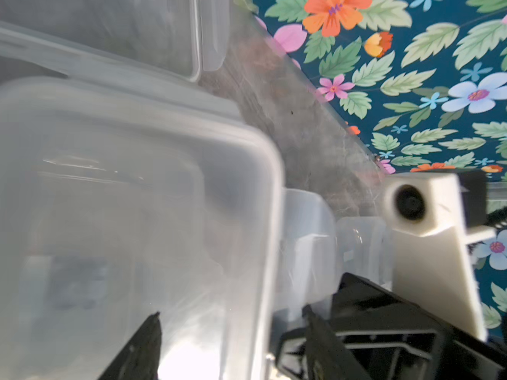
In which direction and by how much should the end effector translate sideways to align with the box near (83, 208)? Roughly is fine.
Left 11 centimetres.

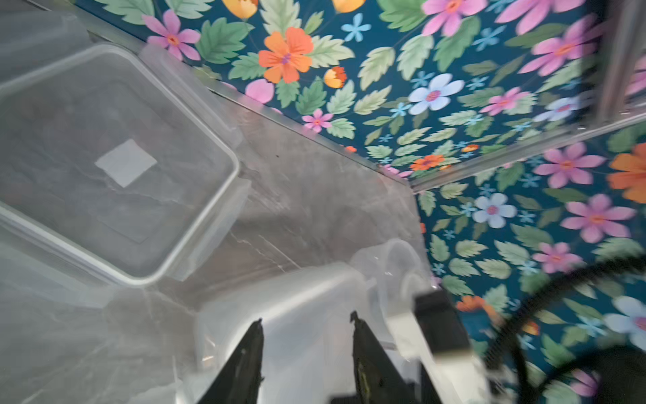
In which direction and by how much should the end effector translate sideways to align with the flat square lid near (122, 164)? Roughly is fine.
Left 18 centimetres.

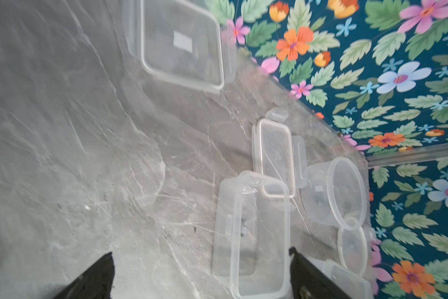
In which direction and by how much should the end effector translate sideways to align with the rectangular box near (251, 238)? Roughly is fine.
Right 9 centimetres.

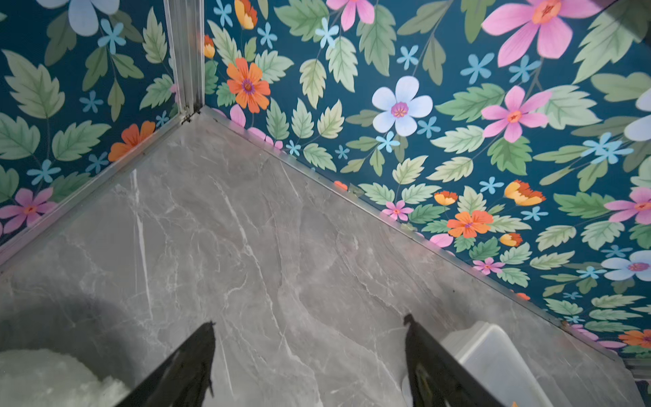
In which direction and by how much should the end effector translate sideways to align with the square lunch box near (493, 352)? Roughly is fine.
Right 27 centimetres.

